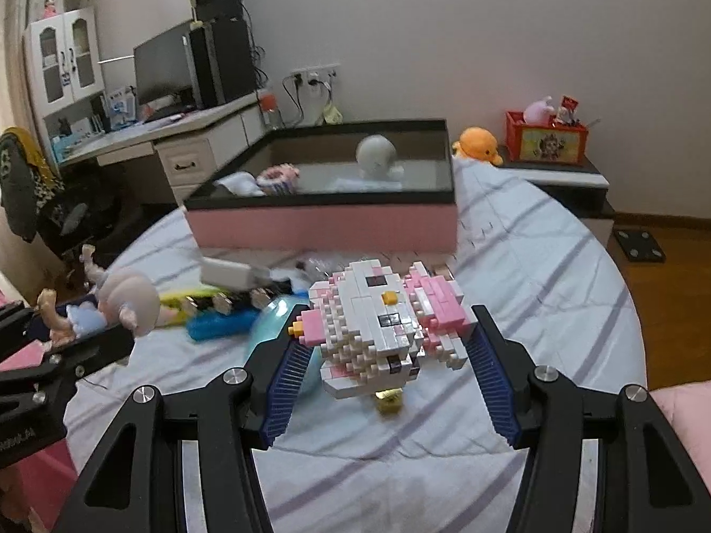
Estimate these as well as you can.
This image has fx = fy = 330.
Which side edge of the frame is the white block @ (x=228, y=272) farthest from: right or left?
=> Right
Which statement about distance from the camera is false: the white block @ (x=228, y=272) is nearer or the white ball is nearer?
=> The white ball is nearer
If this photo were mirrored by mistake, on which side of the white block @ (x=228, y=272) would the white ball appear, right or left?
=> Left
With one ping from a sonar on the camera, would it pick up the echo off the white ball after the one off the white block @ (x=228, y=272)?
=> Yes
